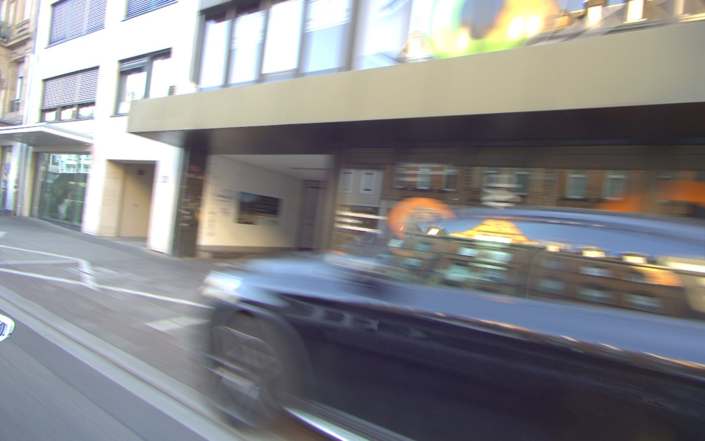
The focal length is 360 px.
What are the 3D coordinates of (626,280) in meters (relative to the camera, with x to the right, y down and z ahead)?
(1.23, 0.22, 1.63)

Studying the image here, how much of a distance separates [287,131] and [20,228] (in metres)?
12.7

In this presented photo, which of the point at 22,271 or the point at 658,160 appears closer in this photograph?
the point at 658,160

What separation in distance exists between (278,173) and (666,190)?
35.4ft

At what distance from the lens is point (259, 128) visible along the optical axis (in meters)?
6.56

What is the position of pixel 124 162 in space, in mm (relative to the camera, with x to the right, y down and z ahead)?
(-7753, -2191, 12244)

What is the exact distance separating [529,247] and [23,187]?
21061mm

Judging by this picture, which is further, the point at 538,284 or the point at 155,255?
the point at 155,255

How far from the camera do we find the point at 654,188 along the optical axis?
15.8ft

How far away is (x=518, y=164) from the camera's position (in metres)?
6.24

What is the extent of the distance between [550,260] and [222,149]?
10739 millimetres

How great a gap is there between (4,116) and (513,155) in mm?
23447

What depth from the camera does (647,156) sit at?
189 inches

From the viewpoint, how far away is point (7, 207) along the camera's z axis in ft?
54.6

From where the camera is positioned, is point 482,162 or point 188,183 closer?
point 482,162

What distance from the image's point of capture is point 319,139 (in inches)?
269

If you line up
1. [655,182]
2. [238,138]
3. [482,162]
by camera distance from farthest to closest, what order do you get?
[238,138] > [482,162] > [655,182]

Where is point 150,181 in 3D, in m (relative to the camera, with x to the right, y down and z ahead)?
(-7.92, -1.82, 14.10)

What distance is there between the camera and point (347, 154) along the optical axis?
7515 mm

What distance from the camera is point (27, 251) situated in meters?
8.81

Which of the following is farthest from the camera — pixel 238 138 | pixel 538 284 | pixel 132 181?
pixel 132 181

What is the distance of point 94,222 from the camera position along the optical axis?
12622 millimetres

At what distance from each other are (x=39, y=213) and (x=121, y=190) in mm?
5577
